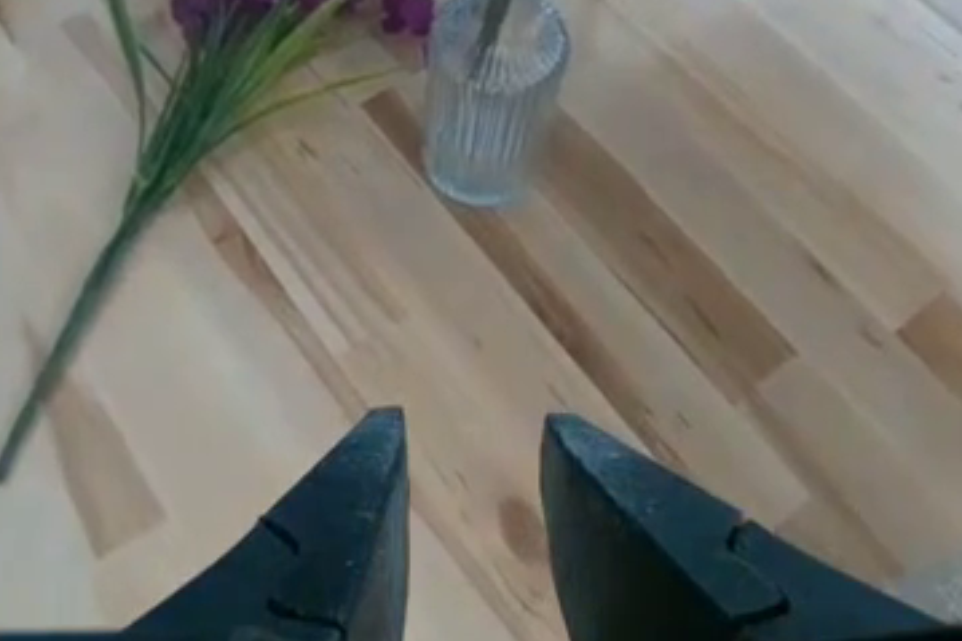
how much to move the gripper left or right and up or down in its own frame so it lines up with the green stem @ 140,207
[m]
The gripper should go 0.134 meters left and 0.052 meters down.
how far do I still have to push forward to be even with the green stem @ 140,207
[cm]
30.6 centimeters more.
